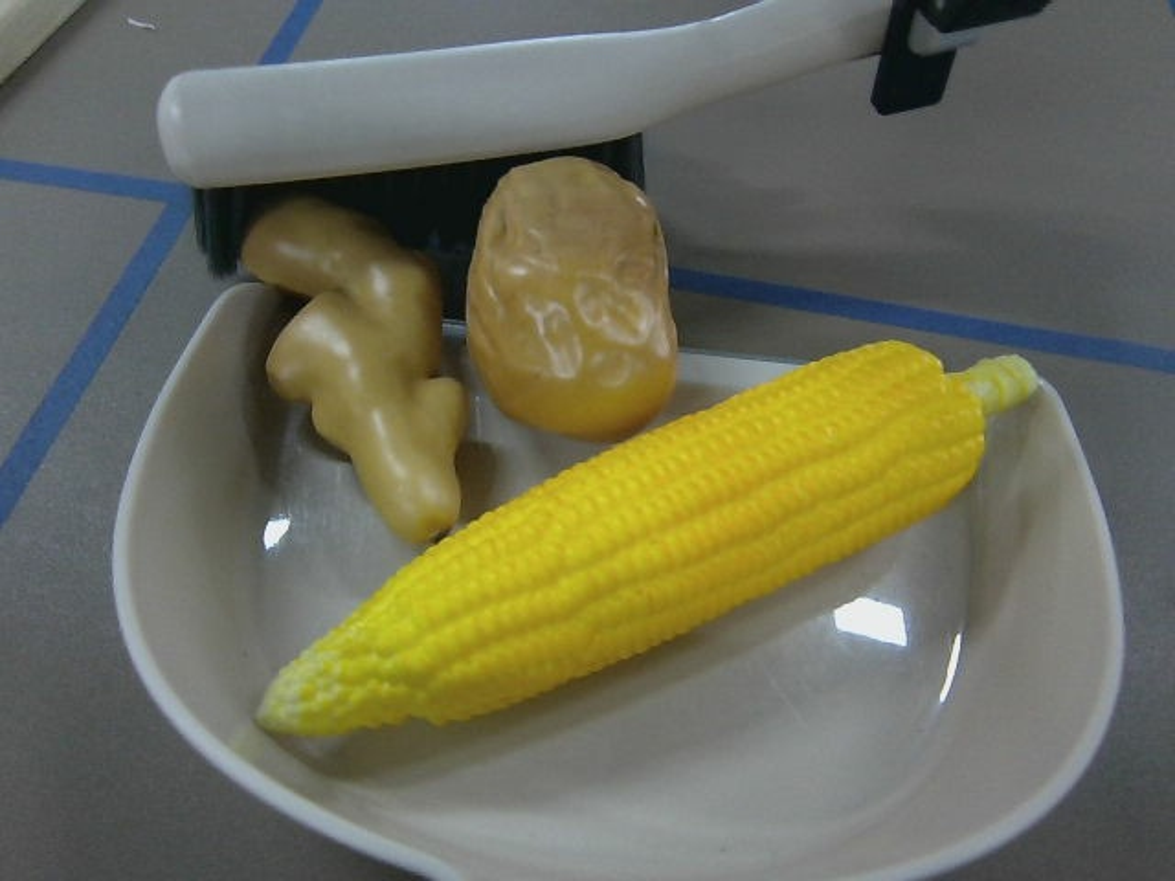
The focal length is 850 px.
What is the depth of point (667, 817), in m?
0.199
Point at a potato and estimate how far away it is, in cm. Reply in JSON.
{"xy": [570, 292], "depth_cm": 20.2}
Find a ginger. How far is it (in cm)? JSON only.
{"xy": [368, 368], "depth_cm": 21.8}
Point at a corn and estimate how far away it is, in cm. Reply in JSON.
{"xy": [661, 544], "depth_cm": 18.7}
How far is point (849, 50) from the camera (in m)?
0.230
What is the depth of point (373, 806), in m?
0.195
